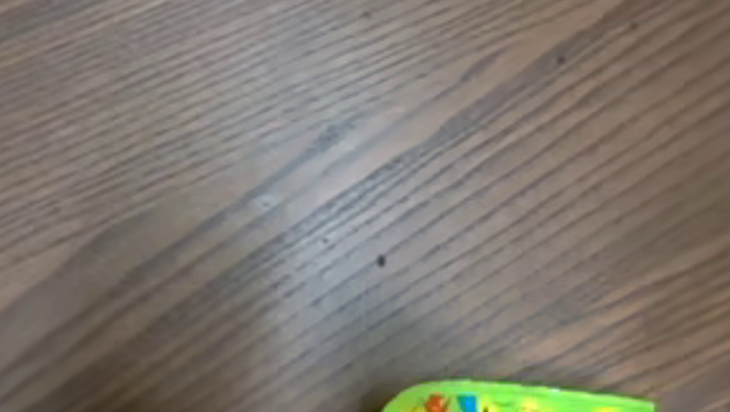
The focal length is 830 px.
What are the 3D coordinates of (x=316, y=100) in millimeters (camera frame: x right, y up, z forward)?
(-19, 44, 354)

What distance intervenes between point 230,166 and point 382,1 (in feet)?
0.32

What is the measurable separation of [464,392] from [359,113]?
4.92 inches

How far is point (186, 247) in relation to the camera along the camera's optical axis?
34.3 centimetres

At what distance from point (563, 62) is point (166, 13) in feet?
0.56

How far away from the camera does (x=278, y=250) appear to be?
0.35m

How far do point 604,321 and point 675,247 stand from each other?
4.9 centimetres

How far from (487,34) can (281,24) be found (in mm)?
89

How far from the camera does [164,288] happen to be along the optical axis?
1.116ft

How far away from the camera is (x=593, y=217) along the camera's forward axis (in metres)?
0.36

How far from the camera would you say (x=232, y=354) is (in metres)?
0.34

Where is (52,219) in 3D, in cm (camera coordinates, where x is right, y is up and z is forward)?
(-12.2, -0.6, 33.8)

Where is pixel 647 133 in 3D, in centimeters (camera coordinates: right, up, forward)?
(13.0, 3.3, 37.1)

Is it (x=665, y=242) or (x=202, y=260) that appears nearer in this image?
(x=202, y=260)

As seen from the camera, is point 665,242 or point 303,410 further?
point 665,242

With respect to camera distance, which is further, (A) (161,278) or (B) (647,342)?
(B) (647,342)

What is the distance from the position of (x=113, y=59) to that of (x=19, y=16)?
0.127 feet

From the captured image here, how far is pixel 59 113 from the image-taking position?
0.34m

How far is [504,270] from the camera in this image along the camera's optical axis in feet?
1.17

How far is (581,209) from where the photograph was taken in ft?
1.19

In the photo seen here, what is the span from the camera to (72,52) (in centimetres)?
34.5
